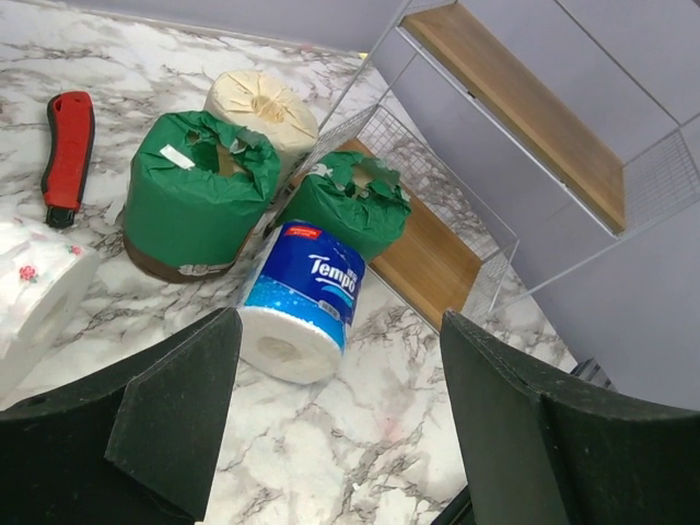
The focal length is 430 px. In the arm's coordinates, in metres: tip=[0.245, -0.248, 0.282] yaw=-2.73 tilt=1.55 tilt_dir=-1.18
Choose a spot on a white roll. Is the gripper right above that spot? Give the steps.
White roll: pixel (47, 272)
Going straight down, the gripper lands at: (165, 475)
Offset right in the picture: about -0.113 m
Offset up in the picture: about 0.078 m
Picture right, in the arm's axes = (cos(yaw), sin(yaw)) = (cos(-2.73), sin(-2.73)) = (-0.916, -0.400)
Picture up, in the arm's axes = (-sin(yaw), cos(yaw)) = (0.400, -0.916)
Move = offset right * picture right + offset up * picture up = -0.113 * (-0.916, -0.400) + 0.078 * (0.400, -0.916) = (0.135, -0.026) m
Goal = tip + move = (0.245, -0.248) + (0.135, -0.026) = (0.380, -0.274) m
Distance to move = sqrt(0.135^2 + (-0.026)^2) = 0.137 m
Lined up (within 0.02 m)? 0.137 >= 0.02, so no
